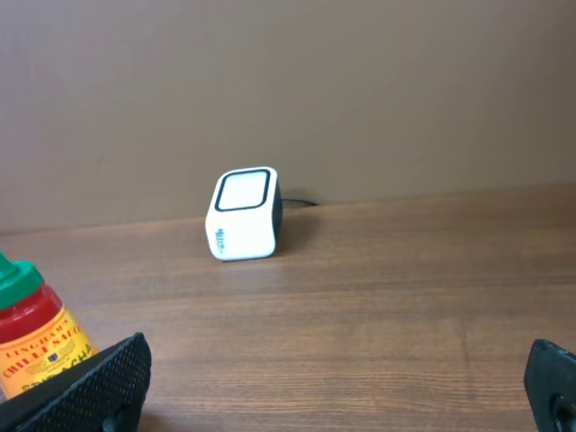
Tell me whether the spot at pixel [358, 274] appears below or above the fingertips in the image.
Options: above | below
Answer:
above
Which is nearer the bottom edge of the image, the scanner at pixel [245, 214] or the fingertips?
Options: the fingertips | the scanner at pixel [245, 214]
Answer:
the fingertips
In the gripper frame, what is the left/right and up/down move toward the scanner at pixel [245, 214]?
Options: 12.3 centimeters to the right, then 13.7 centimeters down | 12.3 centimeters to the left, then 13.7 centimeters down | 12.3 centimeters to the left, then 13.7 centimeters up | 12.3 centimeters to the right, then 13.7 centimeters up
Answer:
12.3 centimeters to the left, then 13.7 centimeters down
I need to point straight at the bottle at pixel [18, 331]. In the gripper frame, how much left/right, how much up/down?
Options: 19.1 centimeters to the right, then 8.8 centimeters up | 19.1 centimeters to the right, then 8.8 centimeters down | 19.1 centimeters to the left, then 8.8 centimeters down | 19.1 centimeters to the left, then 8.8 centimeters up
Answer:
19.1 centimeters to the left, then 8.8 centimeters down
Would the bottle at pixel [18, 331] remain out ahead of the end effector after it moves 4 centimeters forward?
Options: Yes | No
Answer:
Yes
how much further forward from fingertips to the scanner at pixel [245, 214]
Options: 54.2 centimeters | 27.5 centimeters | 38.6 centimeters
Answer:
38.6 centimeters
